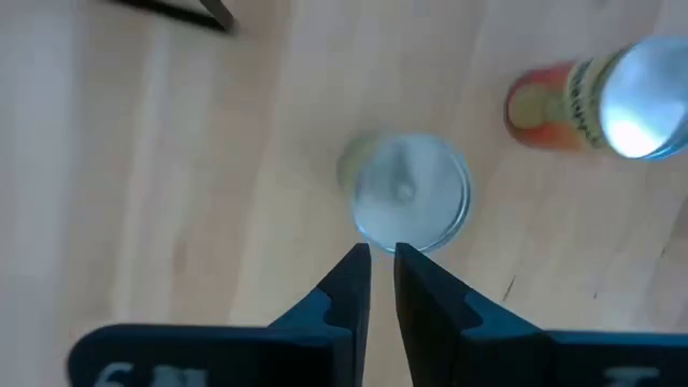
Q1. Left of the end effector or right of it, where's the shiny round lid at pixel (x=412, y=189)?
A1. right

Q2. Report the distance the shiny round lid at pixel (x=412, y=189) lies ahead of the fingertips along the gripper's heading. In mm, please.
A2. 69 mm

